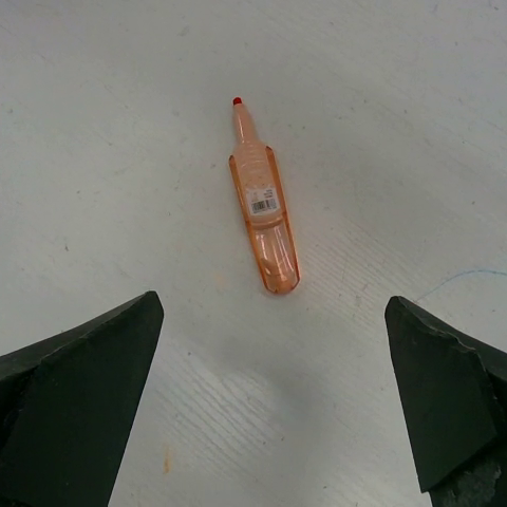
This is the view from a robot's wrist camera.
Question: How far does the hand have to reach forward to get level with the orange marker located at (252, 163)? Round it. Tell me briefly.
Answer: That'd be 11 centimetres.

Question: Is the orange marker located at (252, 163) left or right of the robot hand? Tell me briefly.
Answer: Hmm, left.

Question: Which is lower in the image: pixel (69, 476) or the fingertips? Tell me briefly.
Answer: In the image, pixel (69, 476) appears lower than the fingertips.

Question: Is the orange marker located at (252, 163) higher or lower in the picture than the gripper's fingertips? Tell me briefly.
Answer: In the picture, the orange marker located at (252, 163) appears higher than the gripper's fingertips.

